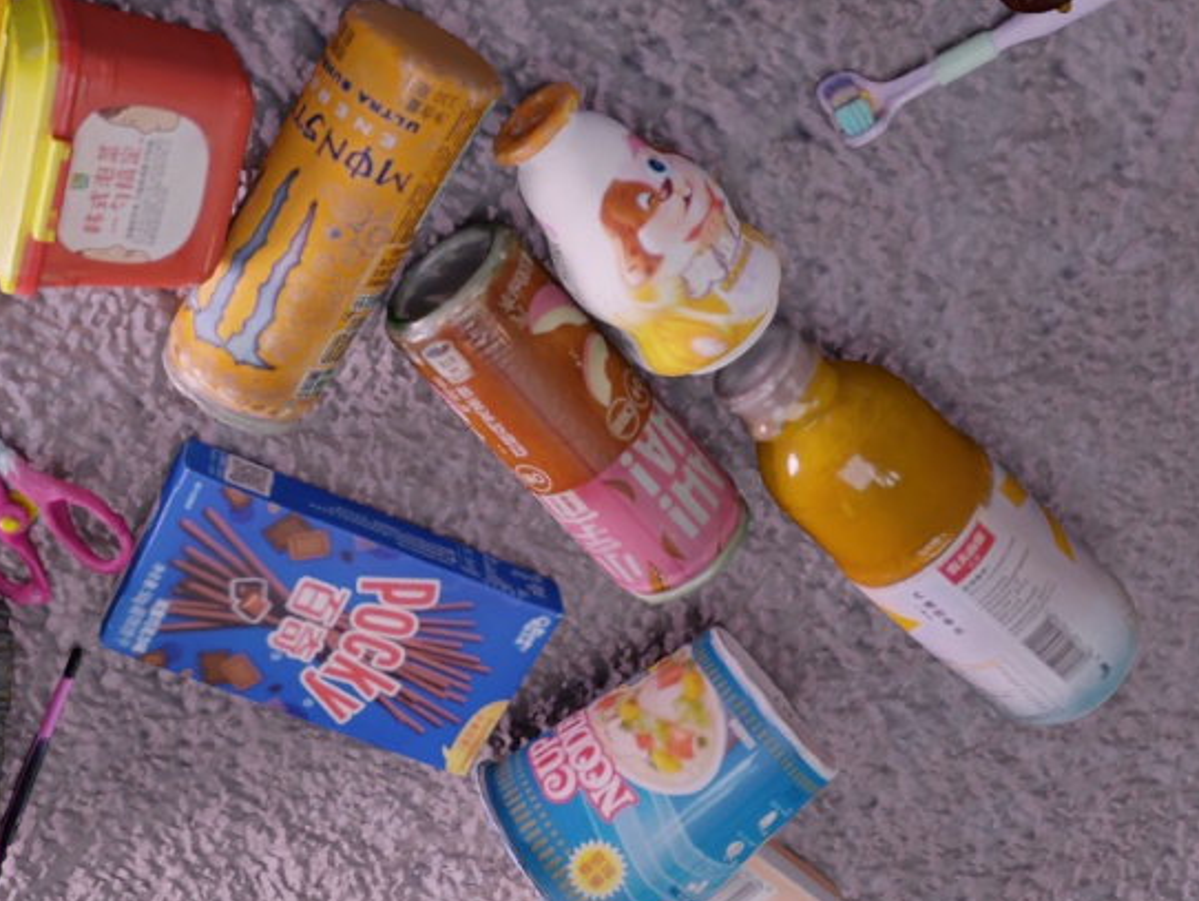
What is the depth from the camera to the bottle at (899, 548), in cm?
73.6
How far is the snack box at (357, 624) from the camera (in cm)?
77.1
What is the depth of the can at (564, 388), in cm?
72.1
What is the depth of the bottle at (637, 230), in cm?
68.8
